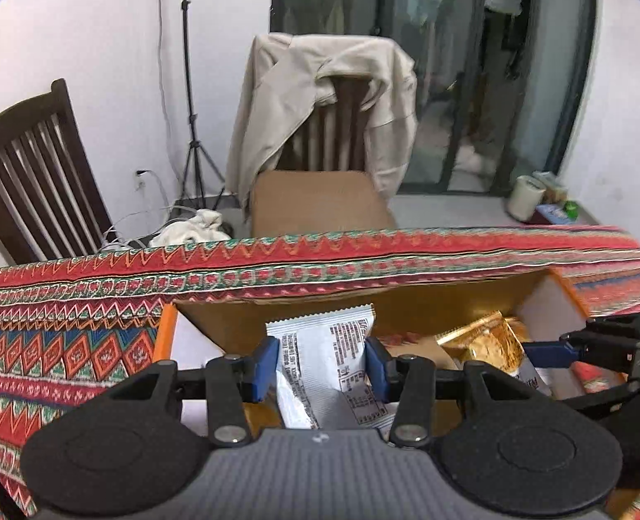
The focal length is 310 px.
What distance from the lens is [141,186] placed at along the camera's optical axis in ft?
3.541

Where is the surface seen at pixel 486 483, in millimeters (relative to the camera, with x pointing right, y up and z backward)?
(29, -39, -38)

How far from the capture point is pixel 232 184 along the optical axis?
0.963 meters

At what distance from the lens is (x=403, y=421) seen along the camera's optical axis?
0.064 meters

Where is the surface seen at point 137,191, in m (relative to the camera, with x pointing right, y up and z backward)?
(-0.722, 0.276, -1.053)

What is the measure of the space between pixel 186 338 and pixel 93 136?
897 millimetres

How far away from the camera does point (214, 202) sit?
1.557 metres

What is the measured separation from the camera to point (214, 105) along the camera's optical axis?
1.225 meters

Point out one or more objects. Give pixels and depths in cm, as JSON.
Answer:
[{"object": "tablecloth", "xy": [77, 324], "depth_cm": 22.9}]

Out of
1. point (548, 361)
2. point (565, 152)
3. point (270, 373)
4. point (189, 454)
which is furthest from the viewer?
point (565, 152)

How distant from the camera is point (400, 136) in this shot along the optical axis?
882 millimetres

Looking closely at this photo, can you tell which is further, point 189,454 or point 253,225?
point 253,225

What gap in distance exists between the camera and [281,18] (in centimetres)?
116.2

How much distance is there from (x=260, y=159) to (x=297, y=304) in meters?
0.737

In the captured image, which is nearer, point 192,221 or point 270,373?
point 270,373

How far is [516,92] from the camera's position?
5.096 feet

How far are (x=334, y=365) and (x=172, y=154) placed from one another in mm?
1453

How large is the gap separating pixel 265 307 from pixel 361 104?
2.683 ft
